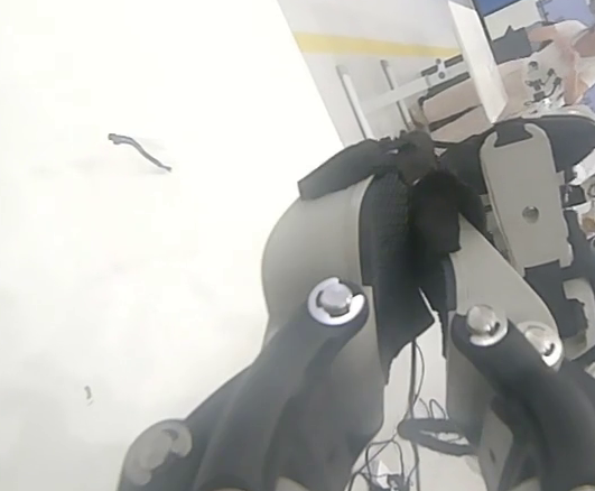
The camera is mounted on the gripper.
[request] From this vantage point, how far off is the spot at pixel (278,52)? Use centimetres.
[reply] about 70.1 centimeters
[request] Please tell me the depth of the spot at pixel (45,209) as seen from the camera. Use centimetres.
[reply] about 39.7 centimeters
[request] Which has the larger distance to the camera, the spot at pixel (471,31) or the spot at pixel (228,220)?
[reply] the spot at pixel (471,31)
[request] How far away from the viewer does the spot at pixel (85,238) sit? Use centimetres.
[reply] about 41.4 centimeters
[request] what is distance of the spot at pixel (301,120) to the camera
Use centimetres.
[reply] about 70.3 centimeters
